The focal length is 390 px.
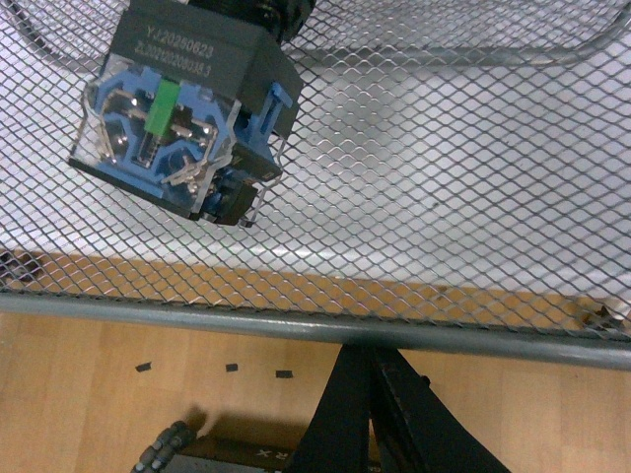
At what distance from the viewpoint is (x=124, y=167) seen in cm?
8.4

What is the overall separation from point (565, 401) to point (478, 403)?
171 millimetres

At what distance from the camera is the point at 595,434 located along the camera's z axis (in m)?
0.779

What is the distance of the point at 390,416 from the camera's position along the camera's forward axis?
2.86 inches

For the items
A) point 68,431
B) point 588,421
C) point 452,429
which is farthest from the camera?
point 68,431

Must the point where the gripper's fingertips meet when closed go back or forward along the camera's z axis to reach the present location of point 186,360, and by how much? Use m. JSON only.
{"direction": "forward", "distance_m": 0.815}

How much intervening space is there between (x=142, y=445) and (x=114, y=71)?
1.020 metres

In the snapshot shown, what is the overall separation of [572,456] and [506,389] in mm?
170

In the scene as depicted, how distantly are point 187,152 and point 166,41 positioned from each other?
0.078 feet

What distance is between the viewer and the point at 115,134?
3.33 inches

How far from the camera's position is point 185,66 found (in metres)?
0.080

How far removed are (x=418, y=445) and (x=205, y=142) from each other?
68 millimetres

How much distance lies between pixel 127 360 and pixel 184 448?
10.98 inches

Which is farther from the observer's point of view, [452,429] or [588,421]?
[588,421]

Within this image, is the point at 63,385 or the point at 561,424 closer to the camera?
the point at 561,424

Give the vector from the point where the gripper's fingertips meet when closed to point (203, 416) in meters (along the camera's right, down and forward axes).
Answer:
(-0.263, 0.376, 0.787)

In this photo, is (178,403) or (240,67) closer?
(240,67)

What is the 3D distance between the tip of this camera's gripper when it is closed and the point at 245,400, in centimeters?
86.5

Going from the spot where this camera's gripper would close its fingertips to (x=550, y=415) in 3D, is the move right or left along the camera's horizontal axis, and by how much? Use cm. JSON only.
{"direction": "right", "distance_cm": 47.2}

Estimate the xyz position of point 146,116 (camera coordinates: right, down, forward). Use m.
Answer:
(-0.035, -0.026, 0.081)

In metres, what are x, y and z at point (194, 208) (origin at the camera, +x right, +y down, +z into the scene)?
(-0.026, -0.007, 0.085)

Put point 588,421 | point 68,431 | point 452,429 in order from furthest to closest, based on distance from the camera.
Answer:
point 68,431 → point 588,421 → point 452,429

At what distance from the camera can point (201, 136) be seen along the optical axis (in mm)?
81

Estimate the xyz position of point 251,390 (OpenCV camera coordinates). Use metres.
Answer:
(-0.144, 0.337, 0.883)

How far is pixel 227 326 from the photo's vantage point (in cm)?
9.1

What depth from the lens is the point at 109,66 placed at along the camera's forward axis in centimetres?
8.4

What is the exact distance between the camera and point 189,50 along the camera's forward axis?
0.080 meters
